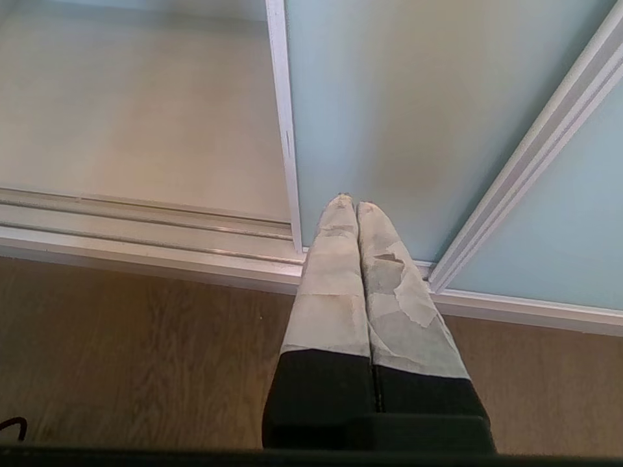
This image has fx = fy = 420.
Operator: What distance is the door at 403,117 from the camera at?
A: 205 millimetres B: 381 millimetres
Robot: B
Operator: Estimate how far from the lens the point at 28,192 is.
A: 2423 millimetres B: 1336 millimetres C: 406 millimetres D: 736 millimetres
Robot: D
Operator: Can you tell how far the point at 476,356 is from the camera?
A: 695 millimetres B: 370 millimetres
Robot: A
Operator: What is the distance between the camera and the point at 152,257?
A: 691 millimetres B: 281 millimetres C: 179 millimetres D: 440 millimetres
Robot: A
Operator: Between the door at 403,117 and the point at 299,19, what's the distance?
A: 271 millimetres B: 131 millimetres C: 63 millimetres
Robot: B
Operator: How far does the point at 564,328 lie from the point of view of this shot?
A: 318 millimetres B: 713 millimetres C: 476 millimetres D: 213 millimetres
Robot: B
